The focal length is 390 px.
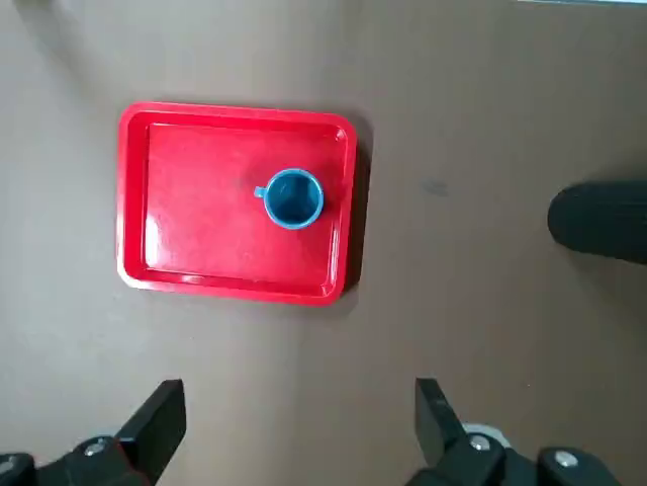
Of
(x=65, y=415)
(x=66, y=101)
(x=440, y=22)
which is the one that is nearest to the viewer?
(x=440, y=22)

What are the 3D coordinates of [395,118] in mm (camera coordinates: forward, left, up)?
(549, -99, 176)

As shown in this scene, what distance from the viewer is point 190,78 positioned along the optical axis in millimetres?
559

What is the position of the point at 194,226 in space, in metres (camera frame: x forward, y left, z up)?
(0.583, 0.194, 0.027)

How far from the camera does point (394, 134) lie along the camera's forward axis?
55.1cm

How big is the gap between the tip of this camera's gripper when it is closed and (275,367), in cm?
46.8

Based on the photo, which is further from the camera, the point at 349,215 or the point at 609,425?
the point at 609,425

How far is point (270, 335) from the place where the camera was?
595 mm

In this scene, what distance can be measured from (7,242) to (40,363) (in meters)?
0.199

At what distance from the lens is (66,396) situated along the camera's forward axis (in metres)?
0.626

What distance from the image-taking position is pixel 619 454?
580mm

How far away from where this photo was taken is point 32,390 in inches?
24.74

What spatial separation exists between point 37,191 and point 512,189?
0.703m

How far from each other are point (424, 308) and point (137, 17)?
588mm

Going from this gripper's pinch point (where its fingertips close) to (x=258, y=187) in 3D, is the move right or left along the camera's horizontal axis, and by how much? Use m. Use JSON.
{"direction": "left", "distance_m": 0.080}

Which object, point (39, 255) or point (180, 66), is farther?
point (39, 255)

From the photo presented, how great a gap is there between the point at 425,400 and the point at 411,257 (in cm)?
45.8

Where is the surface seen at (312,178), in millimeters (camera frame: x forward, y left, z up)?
(496, 15, 83)

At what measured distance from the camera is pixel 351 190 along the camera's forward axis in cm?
53.1

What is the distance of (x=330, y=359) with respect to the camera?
1.945 ft

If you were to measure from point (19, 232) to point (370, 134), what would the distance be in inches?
21.91

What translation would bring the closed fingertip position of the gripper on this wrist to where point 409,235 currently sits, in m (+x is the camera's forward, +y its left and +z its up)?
(0.410, -0.131, 0.068)

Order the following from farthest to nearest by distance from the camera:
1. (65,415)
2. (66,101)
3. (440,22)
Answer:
(65,415) > (66,101) > (440,22)

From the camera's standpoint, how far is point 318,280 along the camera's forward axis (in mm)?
579

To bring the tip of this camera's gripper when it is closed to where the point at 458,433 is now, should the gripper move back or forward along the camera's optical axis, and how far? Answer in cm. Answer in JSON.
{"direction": "back", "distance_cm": 5.2}

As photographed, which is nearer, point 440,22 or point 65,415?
point 440,22

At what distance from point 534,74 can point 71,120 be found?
66.7cm
